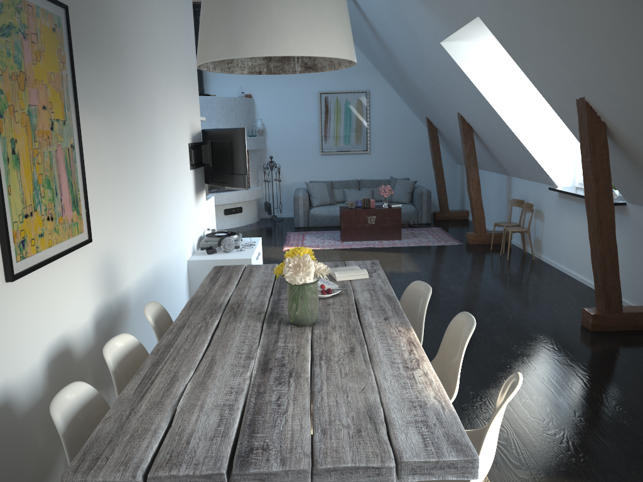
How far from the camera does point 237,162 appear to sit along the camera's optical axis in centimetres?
567

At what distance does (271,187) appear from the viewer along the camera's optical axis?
1098 cm

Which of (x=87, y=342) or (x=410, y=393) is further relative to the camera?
(x=87, y=342)

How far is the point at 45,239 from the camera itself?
2.45 metres

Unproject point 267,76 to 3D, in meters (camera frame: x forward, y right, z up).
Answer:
(10.57, -1.02, 3.13)

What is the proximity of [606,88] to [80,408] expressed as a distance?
375 centimetres

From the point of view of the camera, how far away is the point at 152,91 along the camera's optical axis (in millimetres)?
4262

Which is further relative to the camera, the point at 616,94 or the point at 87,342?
the point at 616,94

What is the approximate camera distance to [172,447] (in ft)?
5.28

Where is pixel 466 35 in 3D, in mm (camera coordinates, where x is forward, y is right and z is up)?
(5691, 1486, 2102)

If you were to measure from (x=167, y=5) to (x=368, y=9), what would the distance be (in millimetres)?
3614

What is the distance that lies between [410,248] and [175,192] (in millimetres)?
3957

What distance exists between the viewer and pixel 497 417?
5.98 ft

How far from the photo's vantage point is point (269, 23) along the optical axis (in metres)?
2.09

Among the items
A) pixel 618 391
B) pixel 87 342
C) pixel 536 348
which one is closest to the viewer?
pixel 87 342

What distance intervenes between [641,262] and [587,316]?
0.80 m

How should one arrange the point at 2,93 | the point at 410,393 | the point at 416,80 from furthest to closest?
1. the point at 416,80
2. the point at 2,93
3. the point at 410,393

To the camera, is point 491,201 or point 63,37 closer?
point 63,37

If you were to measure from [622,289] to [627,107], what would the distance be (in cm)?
208

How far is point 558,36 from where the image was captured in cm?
383

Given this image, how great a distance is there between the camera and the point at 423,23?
240 inches

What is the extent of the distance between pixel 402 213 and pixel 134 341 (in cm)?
769

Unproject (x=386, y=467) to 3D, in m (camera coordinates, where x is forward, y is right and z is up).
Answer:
(1.50, 0.17, -0.61)
